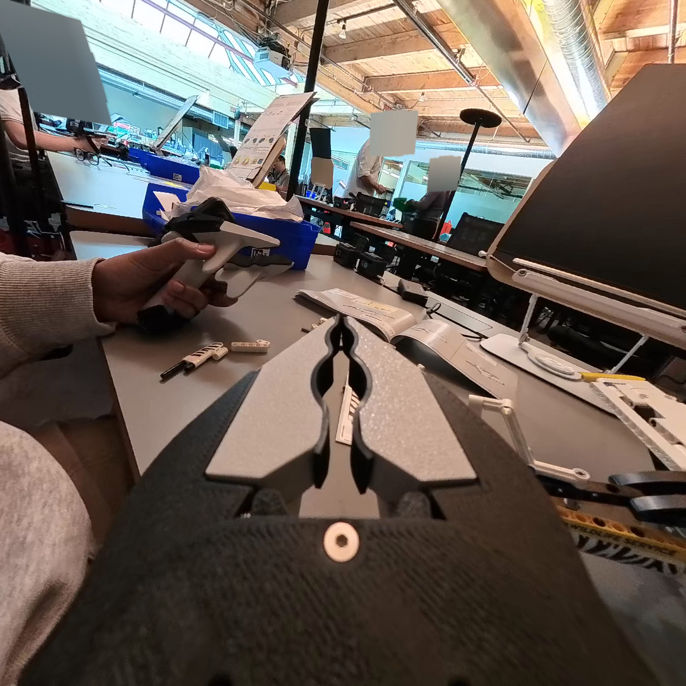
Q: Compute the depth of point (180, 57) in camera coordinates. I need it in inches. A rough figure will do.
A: 188 in, roughly.
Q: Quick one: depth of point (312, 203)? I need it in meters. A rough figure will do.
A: It's roughly 2.79 m from the lens.
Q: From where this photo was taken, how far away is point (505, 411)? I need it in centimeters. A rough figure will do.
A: Roughly 16 cm from the viewpoint.
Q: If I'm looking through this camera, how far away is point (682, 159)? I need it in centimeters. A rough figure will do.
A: Estimated at 39 cm.
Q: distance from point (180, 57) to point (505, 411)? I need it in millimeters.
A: The distance is about 7216 mm.
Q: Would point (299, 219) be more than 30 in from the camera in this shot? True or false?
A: False
